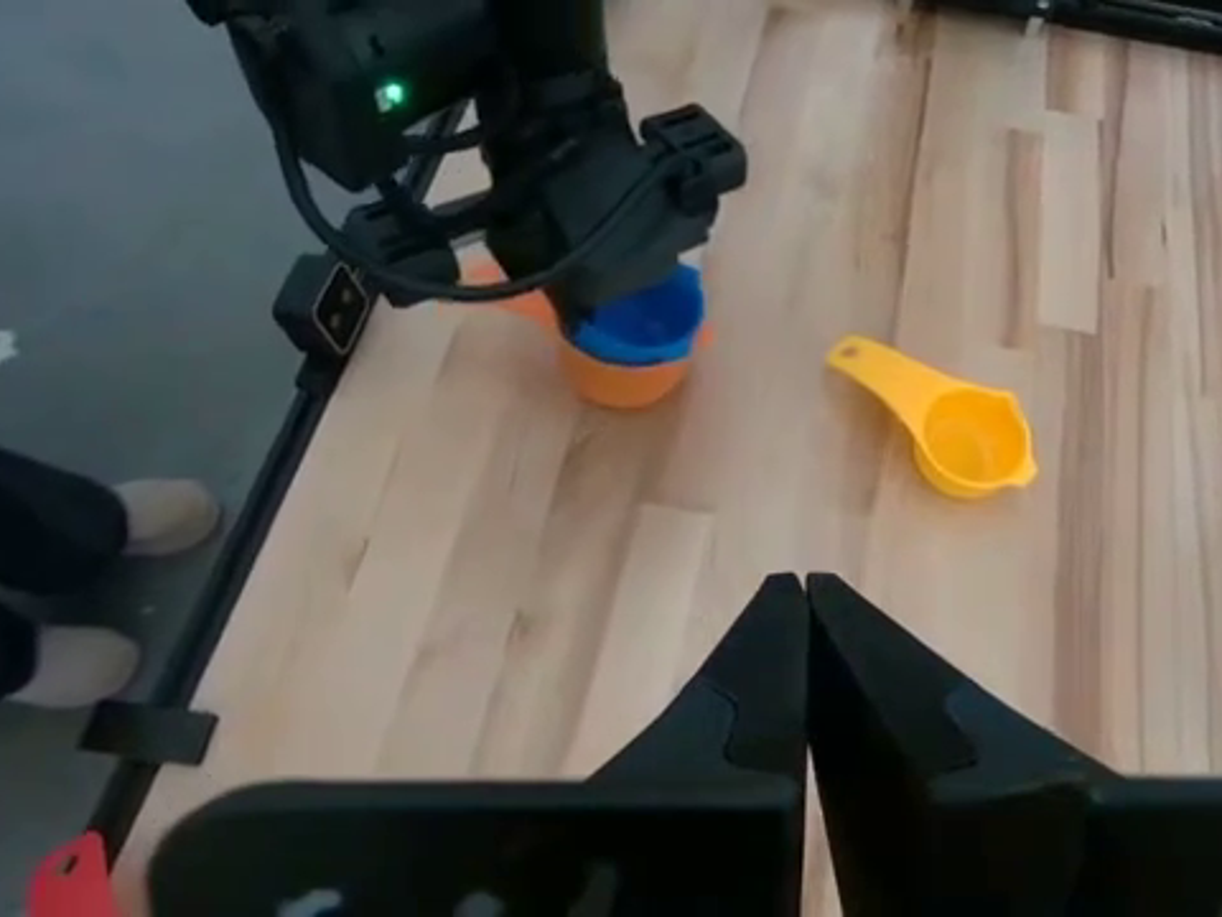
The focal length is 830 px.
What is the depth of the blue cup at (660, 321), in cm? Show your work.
True size ~ 6.9 cm
Edges: (596, 355), (703, 300)
Size in the image = sqrt((703 - 596)**2 + (355 - 300)**2) = 120 px
Distance = focal length * true size / size in the image = 830 * 6.9 / 120 = 47.7 cm
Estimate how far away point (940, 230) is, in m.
0.59
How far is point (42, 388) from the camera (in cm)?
140.0
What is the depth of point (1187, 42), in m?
0.68
